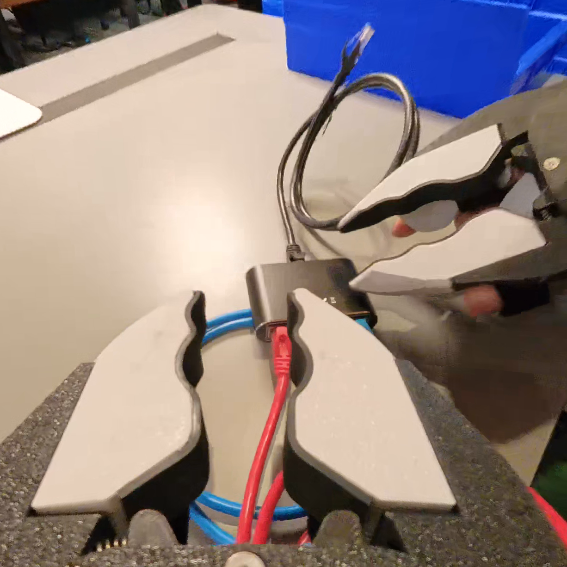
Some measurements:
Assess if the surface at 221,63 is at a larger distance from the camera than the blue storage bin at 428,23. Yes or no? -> yes
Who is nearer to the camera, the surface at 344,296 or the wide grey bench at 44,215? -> the surface at 344,296
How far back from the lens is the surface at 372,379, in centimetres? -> 8.8 centimetres
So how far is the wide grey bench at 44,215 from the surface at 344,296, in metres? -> 0.280 metres
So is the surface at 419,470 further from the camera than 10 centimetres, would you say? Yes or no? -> no
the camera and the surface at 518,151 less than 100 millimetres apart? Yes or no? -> no
